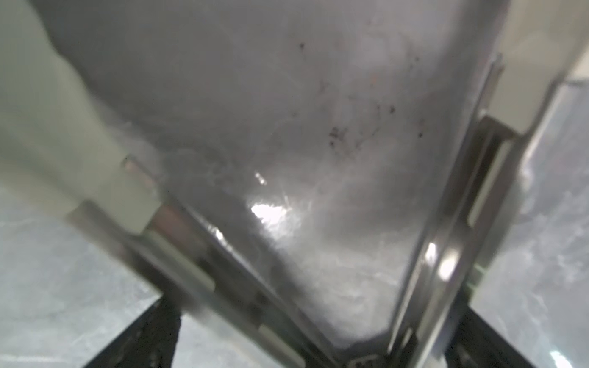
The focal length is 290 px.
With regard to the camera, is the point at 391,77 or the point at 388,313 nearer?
the point at 391,77

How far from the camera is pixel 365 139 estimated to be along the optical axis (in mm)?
76

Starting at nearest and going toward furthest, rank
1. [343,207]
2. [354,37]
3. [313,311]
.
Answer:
1. [354,37]
2. [343,207]
3. [313,311]

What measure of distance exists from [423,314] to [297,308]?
4.2 centimetres

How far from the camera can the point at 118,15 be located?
6.1 centimetres

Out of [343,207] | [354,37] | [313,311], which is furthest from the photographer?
[313,311]

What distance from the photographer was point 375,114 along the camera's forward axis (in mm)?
73

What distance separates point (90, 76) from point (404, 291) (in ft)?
0.371

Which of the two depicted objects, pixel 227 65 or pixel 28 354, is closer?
pixel 227 65

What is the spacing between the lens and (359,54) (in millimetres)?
66

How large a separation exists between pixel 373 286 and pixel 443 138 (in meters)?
0.054

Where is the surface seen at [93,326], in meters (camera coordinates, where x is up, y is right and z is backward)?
(-0.045, -0.068, -0.107)

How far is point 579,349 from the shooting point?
0.421 ft

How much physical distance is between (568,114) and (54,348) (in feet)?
0.587

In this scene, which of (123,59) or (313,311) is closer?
(123,59)

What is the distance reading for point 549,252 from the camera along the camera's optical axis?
99mm

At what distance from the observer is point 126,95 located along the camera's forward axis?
0.227 feet

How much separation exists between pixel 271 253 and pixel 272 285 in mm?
13

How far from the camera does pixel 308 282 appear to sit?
0.101m

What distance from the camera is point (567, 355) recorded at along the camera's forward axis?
0.129 meters

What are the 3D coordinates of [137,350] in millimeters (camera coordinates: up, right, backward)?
(-41, -42, -84)

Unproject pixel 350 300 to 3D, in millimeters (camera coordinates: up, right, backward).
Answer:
(-38, 21, -107)

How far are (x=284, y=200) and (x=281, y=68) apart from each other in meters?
0.036
